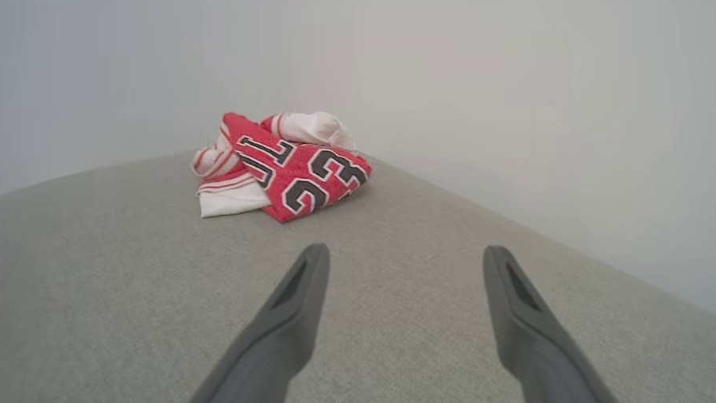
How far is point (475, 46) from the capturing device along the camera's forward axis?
661mm

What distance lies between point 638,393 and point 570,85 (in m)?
0.476

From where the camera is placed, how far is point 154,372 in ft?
0.863

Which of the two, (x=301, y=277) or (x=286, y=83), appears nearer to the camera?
(x=301, y=277)

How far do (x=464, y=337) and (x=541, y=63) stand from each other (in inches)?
19.51

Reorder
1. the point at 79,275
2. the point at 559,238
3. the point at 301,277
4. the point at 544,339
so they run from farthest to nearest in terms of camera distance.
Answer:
the point at 559,238, the point at 79,275, the point at 301,277, the point at 544,339

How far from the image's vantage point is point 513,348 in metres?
0.078

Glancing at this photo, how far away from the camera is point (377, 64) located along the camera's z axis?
81.3 cm

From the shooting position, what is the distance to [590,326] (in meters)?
0.291

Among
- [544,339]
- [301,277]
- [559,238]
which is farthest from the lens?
[559,238]

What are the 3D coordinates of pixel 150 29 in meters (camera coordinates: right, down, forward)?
(-0.464, -0.387, 0.939)

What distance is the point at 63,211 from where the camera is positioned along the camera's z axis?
1.424 ft

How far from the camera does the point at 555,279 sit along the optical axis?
349mm

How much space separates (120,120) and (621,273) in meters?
1.105

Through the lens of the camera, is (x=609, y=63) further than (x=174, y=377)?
Yes

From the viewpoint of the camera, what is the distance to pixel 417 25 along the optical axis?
28.67 inches

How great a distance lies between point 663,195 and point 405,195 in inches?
14.96

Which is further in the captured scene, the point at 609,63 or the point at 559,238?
the point at 559,238

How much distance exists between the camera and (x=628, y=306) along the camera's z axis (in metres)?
0.321

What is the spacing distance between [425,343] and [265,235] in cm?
19.5

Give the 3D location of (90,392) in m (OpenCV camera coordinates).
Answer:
(-0.169, 0.121, 0.255)

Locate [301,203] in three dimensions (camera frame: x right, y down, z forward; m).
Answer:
(-0.058, 0.001, 0.413)

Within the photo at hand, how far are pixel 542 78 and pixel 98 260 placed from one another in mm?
620
